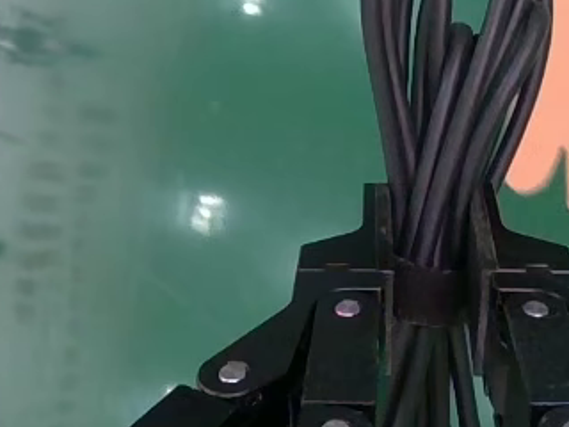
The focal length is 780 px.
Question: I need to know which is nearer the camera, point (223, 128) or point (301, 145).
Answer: point (301, 145)

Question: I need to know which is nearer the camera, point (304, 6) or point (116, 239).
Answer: point (304, 6)

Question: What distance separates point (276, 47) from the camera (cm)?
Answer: 90.9

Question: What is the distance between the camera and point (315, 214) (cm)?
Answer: 83.5

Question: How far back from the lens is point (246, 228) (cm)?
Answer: 95.3

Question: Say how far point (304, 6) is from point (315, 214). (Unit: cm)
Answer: 23.4

